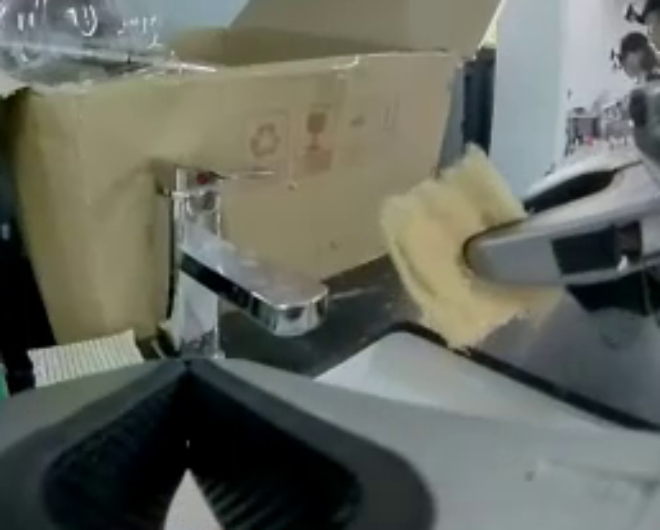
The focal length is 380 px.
Distance of the point at column 515, row 52 from the lens? Answer: About 128.3 centimetres.
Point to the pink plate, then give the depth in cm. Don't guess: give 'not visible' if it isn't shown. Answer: not visible
